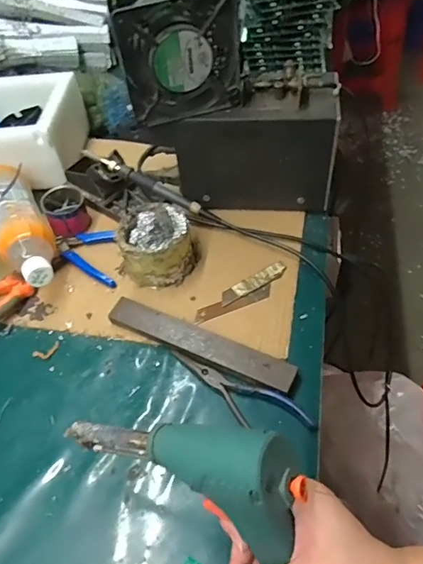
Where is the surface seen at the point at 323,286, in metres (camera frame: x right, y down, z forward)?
(0.126, 0.005, 0.527)

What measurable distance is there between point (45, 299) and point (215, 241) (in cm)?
21.6

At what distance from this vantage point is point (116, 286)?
549mm

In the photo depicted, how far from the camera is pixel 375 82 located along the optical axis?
6.132 ft

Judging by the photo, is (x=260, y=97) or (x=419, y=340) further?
(x=419, y=340)

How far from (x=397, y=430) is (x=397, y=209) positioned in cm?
108.0

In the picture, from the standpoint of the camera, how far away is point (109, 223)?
2.022 feet

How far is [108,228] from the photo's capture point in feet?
2.008

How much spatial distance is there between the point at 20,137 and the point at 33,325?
256mm

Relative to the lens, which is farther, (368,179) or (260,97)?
(368,179)

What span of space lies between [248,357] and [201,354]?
46 millimetres

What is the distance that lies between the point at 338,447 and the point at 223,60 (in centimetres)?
55.3

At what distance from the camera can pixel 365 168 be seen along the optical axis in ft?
5.409

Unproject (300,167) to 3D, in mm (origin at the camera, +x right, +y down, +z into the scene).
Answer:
(106, -136, 559)

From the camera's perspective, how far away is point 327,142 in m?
0.523

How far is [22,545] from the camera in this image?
1.241ft

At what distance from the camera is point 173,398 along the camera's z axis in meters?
0.454

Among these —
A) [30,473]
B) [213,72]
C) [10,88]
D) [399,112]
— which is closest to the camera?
[30,473]

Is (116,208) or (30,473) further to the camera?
(116,208)

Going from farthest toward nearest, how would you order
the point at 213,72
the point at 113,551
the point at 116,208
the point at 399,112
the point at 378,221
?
the point at 399,112 > the point at 378,221 > the point at 116,208 > the point at 213,72 > the point at 113,551

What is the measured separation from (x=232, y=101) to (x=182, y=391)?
317 millimetres

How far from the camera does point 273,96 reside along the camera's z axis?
52.5cm

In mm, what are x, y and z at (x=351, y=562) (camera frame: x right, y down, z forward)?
(85, 171, 280)
